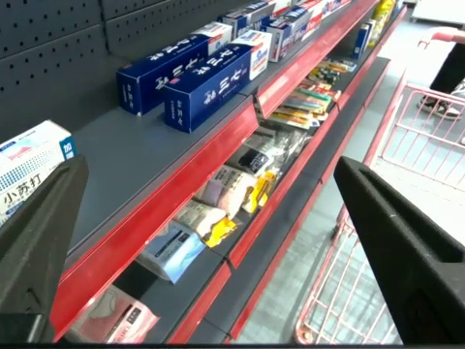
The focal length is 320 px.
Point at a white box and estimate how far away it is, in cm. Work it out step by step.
Location: (258, 39)
Opposite edges: (248, 31), (266, 67)
Span in the image = √((266 - 248)² + (67 - 31)²) = 40 px
Actual span ≈ 6.3 cm
Depth = focal length · actual span / span in the image = 320 · 6.3 / 40 = 50.4 cm
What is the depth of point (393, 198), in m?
0.103
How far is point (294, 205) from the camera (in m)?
1.393
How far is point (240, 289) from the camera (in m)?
1.116
